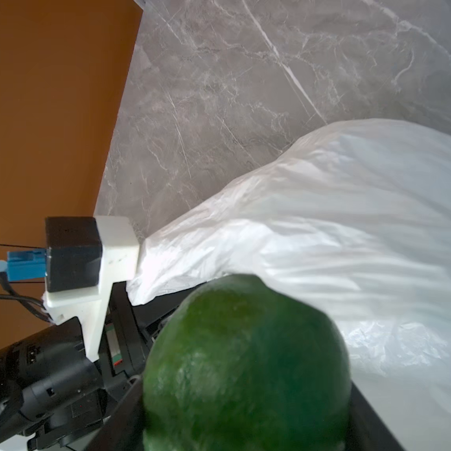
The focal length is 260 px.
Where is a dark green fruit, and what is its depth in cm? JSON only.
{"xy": [246, 367], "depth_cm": 6.7}
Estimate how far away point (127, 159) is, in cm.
57.2
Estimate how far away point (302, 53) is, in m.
0.39
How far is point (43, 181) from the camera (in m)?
0.56
